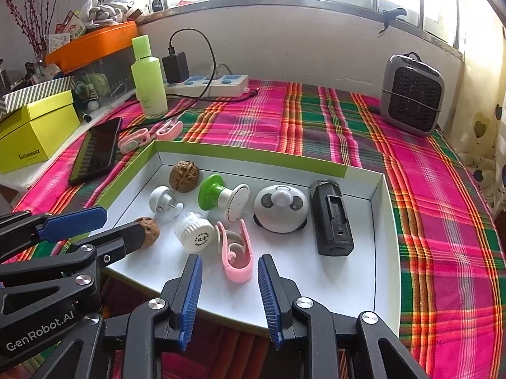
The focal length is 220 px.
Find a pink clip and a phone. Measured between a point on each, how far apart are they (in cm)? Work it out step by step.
Pink clip: at (236, 254), depth: about 15.2 cm
Phone: at (96, 155), depth: about 27.8 cm
Gap in the image plane: about 22.6 cm
Depth gap = 27.8 - 15.2 = 12.6 cm
Total distance = sqrt(gap in the image plane^2 + depth gap^2) = sqrt(22.6^2 + 12.6^2) = 25.9 cm
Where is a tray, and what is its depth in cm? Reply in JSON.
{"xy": [355, 283], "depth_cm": 13.7}
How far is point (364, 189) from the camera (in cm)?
17.8
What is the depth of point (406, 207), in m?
0.175
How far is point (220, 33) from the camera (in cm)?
44.5
